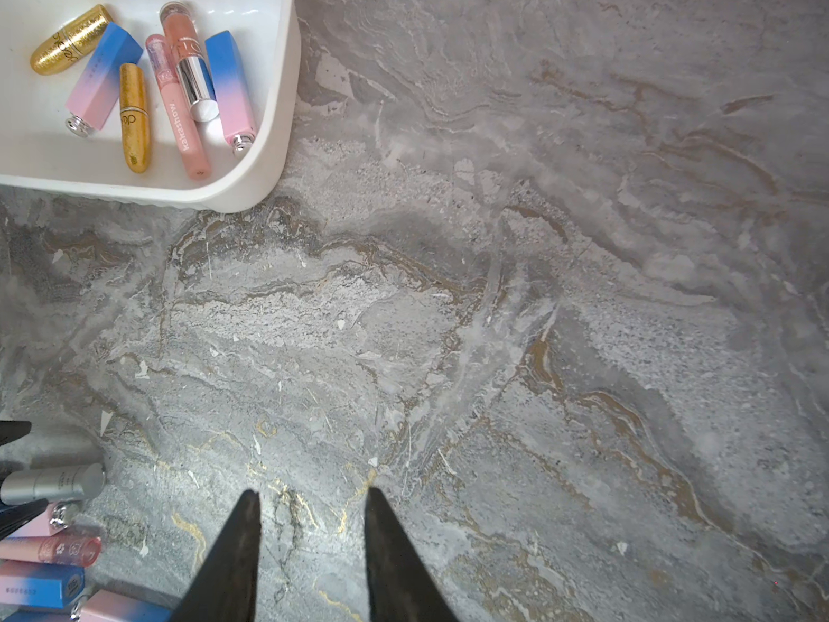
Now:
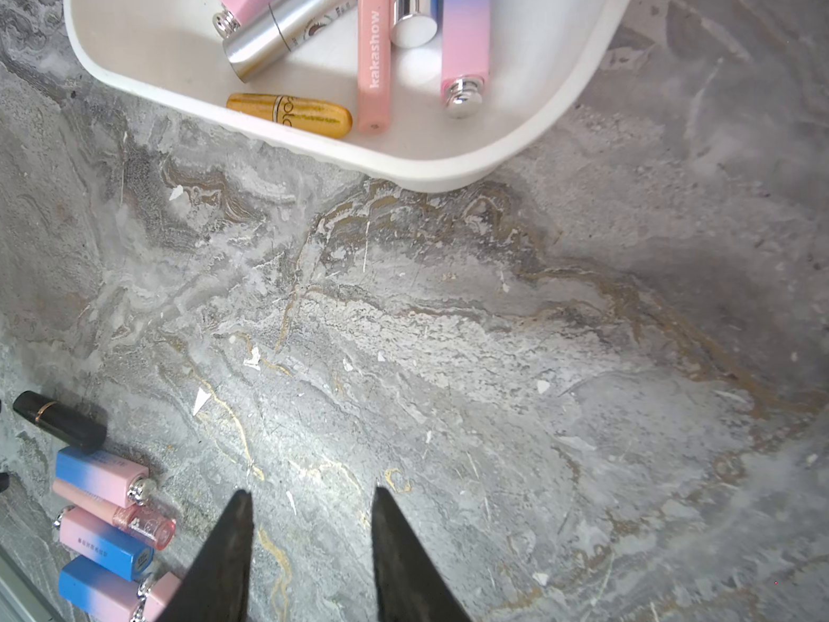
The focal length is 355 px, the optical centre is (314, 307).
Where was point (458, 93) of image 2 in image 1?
[239, 144]
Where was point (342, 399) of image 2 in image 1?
[215, 379]
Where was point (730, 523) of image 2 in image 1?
[463, 376]
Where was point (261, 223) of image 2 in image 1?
[130, 262]
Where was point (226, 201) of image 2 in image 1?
[99, 253]
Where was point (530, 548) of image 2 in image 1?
[361, 442]
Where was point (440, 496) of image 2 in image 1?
[297, 428]
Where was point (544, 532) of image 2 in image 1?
[367, 426]
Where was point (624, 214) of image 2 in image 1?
[358, 200]
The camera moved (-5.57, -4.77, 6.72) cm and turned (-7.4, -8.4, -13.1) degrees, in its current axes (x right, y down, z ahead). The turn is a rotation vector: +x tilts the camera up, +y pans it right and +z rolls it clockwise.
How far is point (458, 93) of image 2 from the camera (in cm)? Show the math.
Match in image 1: (239, 144)
Lens distortion: small, but non-square pixels can throw off triangulation
Depth by eye ≈ 16.3 cm
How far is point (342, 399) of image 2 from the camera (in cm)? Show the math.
Match in image 1: (215, 379)
Lens distortion: small
With the camera's turn undone = (215, 379) rotated by (7.4, 8.4, 13.1) degrees = (262, 314)
Disparity in y = 314 − 399 = -85 px
Pixels from centre = 314 − 307 = 7 px
Depth = (focal length × move down − pixels from centre × move ahead) / disparity = (355 × (-4.77) − 7 × 6.72) / (-85) = (-1693.35 − 47.04) / (-85) = -1740.39 / (-85) = 20.5 cm
